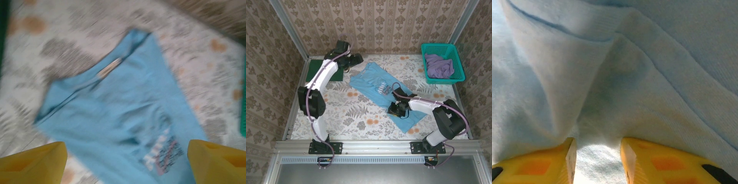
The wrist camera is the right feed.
- required lateral move for the blue cloth at (659, 22): right
- the blue cloth at (659, 22) vertical offset from gripper line, tool frame: up: 2.4in
